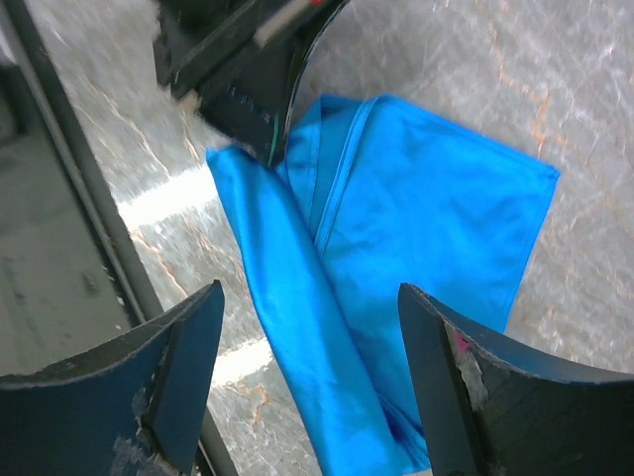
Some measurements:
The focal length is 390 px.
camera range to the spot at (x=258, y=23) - 6.4 in.
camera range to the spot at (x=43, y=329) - 10.5 in.
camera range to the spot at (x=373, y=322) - 10.8 in.
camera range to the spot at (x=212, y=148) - 10.7 in.
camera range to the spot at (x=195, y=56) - 6.4 in.
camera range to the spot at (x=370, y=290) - 10.8 in.
